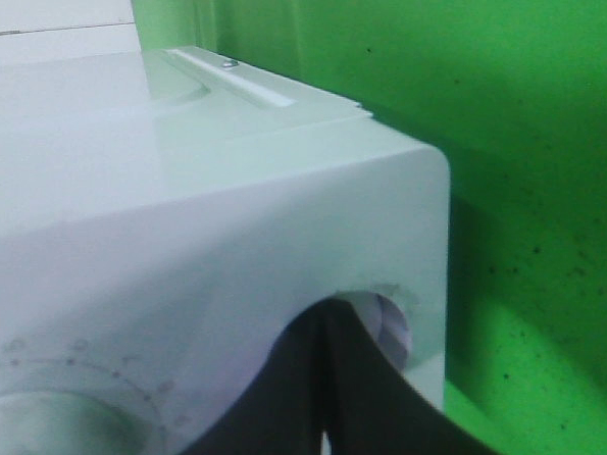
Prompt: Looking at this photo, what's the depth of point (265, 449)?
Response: roughly 6.4 cm

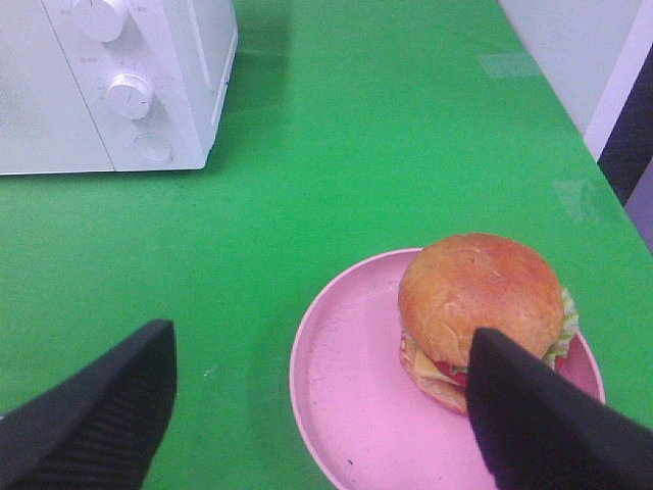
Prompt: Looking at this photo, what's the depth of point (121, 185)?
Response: roughly 52.0 cm

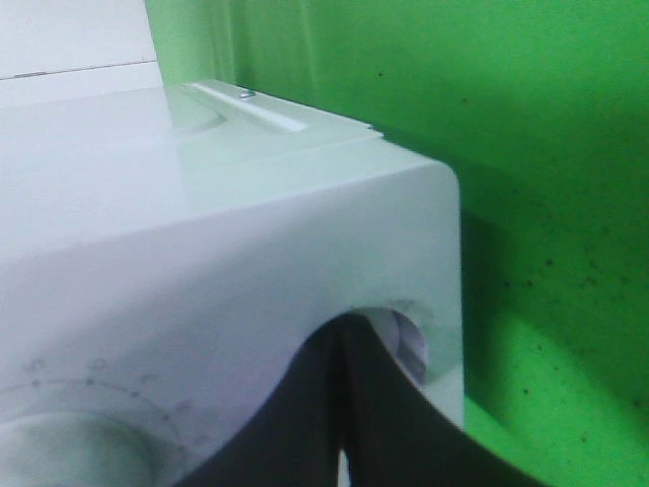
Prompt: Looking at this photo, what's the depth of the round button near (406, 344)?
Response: roughly 12.0 cm

